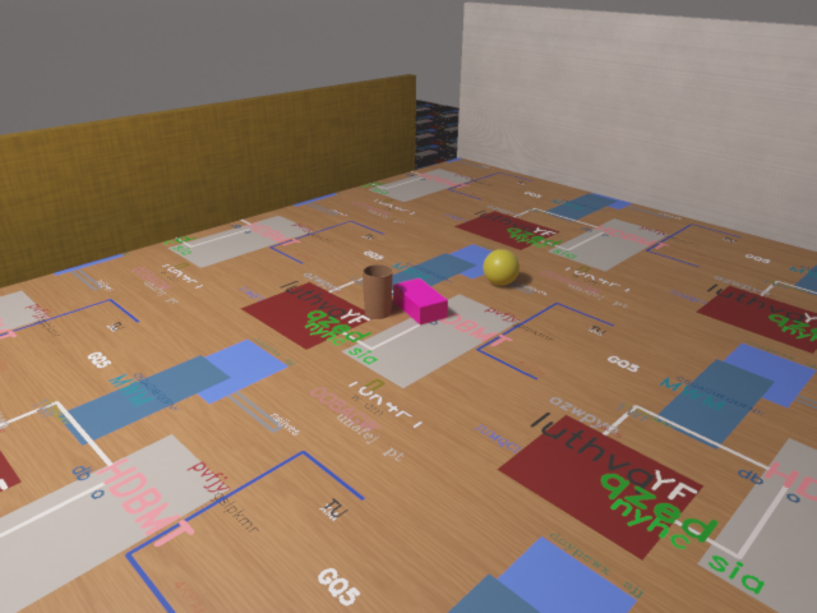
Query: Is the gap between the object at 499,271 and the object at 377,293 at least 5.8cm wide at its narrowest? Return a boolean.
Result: True
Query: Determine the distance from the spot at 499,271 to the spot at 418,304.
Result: 12.3cm
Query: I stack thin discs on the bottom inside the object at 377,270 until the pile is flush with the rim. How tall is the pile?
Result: 4.8cm
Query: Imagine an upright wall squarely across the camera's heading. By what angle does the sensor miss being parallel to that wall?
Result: 28°
